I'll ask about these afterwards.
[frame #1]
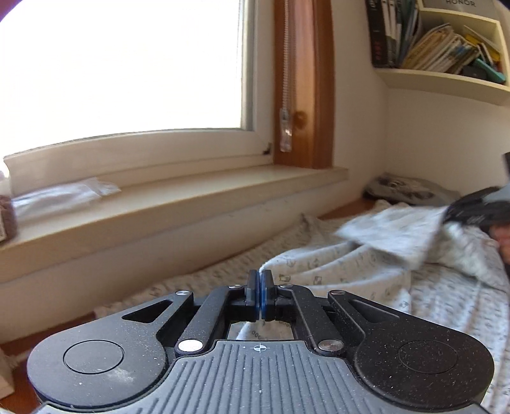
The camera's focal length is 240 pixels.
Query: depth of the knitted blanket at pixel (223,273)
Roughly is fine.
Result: 28 centimeters
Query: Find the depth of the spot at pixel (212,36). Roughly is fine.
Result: 36 centimeters
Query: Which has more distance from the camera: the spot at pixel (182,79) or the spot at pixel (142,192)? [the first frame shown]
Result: the spot at pixel (182,79)
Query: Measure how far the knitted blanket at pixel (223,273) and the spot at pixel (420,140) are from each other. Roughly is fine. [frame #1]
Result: 96 centimeters
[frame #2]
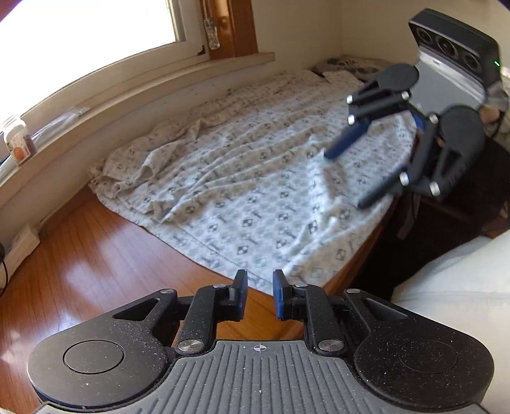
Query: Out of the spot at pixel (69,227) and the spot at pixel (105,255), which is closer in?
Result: the spot at pixel (105,255)
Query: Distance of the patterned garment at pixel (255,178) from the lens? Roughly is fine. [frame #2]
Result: 28 centimeters
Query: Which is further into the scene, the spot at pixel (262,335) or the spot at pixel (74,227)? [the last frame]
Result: the spot at pixel (74,227)
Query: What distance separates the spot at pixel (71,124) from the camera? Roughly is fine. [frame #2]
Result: 29 centimeters
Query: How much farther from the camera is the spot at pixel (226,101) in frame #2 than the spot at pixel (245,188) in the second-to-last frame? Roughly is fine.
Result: 18 centimeters
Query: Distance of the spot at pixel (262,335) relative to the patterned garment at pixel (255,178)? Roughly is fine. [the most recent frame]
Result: 18 centimeters
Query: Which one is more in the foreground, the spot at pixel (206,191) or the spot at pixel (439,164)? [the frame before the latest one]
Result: the spot at pixel (206,191)
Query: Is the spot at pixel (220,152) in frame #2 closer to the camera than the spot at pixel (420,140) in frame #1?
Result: yep
